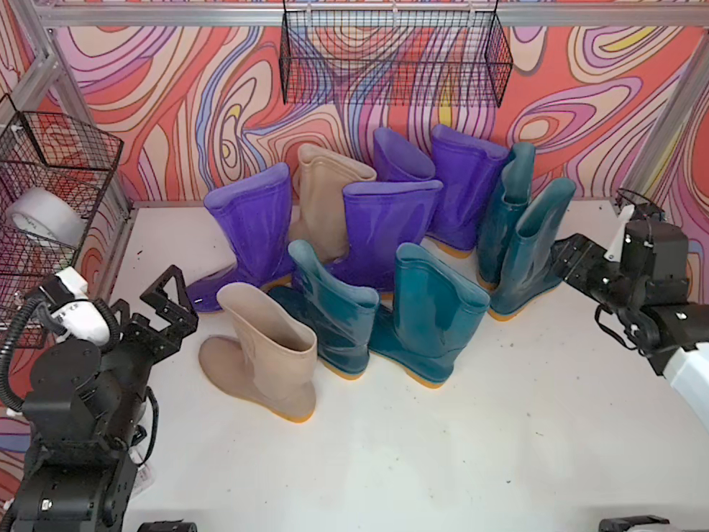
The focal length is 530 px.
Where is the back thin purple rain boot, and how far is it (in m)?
(396, 157), 0.982 m
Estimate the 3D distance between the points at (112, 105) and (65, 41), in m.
0.140
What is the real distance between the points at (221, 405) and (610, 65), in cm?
96.2
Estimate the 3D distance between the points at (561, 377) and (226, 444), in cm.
60.6
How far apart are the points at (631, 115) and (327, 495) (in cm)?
95.0
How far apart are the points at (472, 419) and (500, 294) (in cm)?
23.0
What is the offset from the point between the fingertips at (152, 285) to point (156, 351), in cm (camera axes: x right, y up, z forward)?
3.1, -6.7, -7.1
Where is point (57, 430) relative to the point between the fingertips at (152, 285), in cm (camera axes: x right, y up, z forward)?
-0.1, -10.7, -20.4
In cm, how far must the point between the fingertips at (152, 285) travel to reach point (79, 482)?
25.0
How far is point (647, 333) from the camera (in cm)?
55.8
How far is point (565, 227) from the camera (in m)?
0.939
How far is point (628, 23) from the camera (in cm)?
95.8
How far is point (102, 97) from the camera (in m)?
1.040
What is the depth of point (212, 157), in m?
1.167
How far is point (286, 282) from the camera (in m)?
1.047
